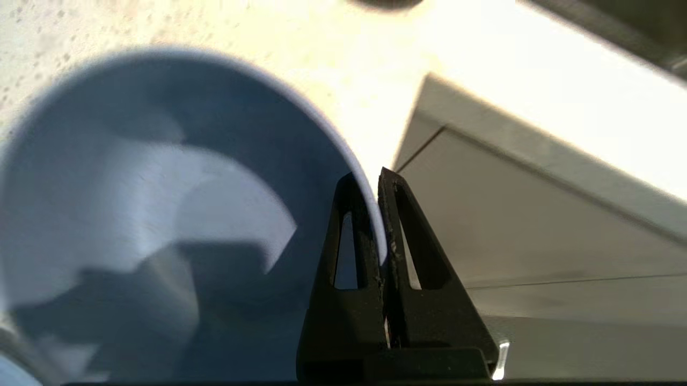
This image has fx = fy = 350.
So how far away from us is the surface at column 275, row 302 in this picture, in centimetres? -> 15.8
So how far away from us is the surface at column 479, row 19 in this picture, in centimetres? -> 26.1
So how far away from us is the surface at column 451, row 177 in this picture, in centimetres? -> 32.0
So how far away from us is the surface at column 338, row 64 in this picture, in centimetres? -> 22.6
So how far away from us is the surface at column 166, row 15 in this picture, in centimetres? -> 21.0
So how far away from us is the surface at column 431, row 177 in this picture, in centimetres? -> 32.9
